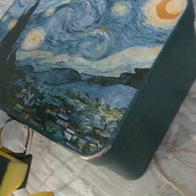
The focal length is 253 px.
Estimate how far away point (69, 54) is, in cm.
18.0
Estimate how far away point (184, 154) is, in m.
0.195
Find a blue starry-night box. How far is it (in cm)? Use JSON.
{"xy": [91, 42], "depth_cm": 17.7}
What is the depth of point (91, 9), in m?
0.193
